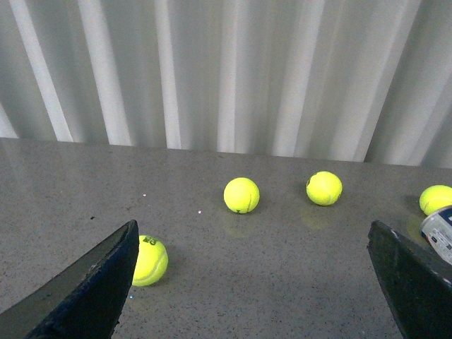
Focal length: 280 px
Question: Looking at the ball near <241, 194>, how wide is it? Use centimeters. A rough figure will do.
Answer: Approx. 7 cm.

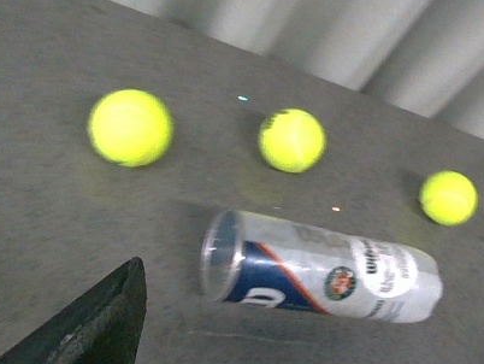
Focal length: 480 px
Question: Looking at the can near <263, 262>, how wide is it? Use centimeters. A rough figure will do.
Answer: Approx. 7 cm.

